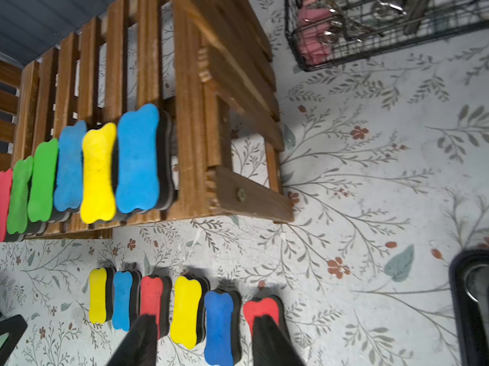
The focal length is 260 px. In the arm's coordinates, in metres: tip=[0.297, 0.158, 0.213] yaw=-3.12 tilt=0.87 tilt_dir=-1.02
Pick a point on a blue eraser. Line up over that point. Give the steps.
Blue eraser: at (222, 302)
Where the gripper would land: (313, 279)
Error right in the picture ≈ -0.094 m
Error up in the picture ≈ -0.026 m
Picture right, in the arm's axes = (cos(yaw), sin(yaw)) = (cos(-3.12), sin(-3.12)) = (-1.000, -0.022)
Picture up, in the arm's axes = (-sin(yaw), cos(yaw)) = (0.022, -1.000)
Move = error right * picture right + error up * picture up = -0.094 * (-1.000, -0.022) + (-0.026) * (0.022, -1.000) = (0.093, 0.028) m
New position = tip + move = (0.297, 0.158) + (0.093, 0.028) = (0.390, 0.186) m
Length of the move = sqrt(0.093^2 + 0.028^2) = 0.097 m
Lined up before the move (within 0.02 m)? 0.097 >= 0.02, so no
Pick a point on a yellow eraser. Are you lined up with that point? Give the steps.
Yellow eraser: at (102, 275)
Where the gripper would land: (313, 279)
Error right in the picture ≈ -0.301 m
Error up in the picture ≈ -0.007 m
Picture right, in the arm's axes = (cos(yaw), sin(yaw)) = (cos(-3.12), sin(-3.12)) = (-1.000, -0.022)
Picture up, in the arm's axes = (-sin(yaw), cos(yaw)) = (0.022, -1.000)
Move = error right * picture right + error up * picture up = -0.301 * (-1.000, -0.022) + (-0.007) * (0.022, -1.000) = (0.301, 0.014) m
New position = tip + move = (0.297, 0.158) + (0.301, 0.014) = (0.598, 0.172) m
Length of the move = sqrt(0.301^2 + 0.014^2) = 0.301 m
Lined up (within 0.02 m)? 0.301 >= 0.02, so no
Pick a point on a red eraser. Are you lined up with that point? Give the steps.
Red eraser: at (4, 180)
Where the gripper would land: (313, 279)
Error right in the picture ≈ -0.275 m
Error up in the picture ≈ 0.093 m
Picture right, in the arm's axes = (cos(yaw), sin(yaw)) = (cos(-3.12), sin(-3.12)) = (-1.000, -0.022)
Picture up, in the arm's axes = (-sin(yaw), cos(yaw)) = (0.022, -1.000)
Move = error right * picture right + error up * picture up = -0.275 * (-1.000, -0.022) + 0.093 * (0.022, -1.000) = (0.277, -0.087) m
New position = tip + move = (0.297, 0.158) + (0.277, -0.087) = (0.574, 0.071) m
Length of the move = sqrt(0.277^2 + (-0.087)^2) = 0.290 m
Lined up (within 0.02 m)? 0.290 >= 0.02, so no
